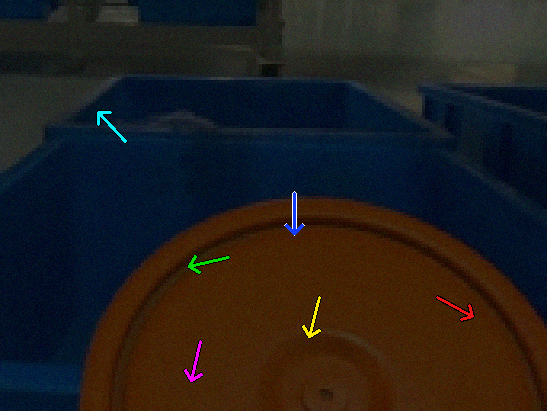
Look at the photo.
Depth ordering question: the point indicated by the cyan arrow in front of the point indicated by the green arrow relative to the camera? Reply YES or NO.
NO
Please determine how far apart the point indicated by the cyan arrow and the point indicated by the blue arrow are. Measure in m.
0.773 m
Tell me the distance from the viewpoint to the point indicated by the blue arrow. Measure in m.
0.072 m
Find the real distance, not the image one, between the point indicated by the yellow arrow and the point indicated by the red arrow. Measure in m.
0.016 m
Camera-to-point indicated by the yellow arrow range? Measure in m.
0.066 m
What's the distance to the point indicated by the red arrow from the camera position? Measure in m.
0.070 m
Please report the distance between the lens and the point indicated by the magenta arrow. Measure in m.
0.064 m
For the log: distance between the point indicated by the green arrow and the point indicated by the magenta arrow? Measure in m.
0.011 m
